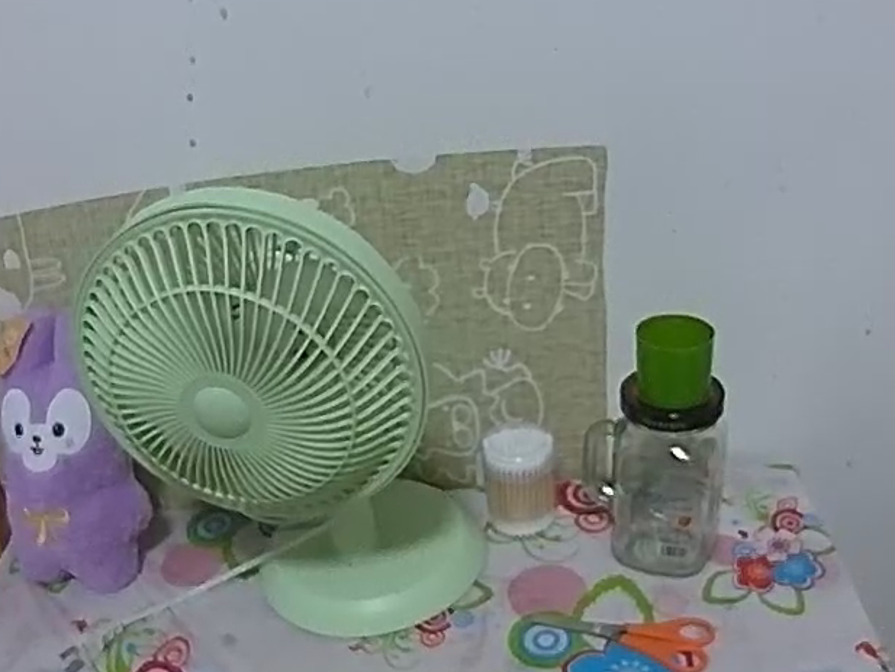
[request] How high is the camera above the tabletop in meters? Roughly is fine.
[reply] 0.44 m.
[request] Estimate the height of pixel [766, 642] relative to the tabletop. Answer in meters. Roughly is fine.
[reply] 0.00 m.
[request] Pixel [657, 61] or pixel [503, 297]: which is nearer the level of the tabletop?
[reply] Pixel [503, 297].
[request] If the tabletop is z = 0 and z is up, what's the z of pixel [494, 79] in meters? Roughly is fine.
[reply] 0.34 m.
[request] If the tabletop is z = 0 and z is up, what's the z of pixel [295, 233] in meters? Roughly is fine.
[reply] 0.30 m.
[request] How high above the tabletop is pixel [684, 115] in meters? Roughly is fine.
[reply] 0.30 m.
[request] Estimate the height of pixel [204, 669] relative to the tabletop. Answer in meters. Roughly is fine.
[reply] 0.00 m.
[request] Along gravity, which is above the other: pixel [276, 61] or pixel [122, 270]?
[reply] Pixel [276, 61].
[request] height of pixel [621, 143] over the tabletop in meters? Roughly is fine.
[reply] 0.28 m.
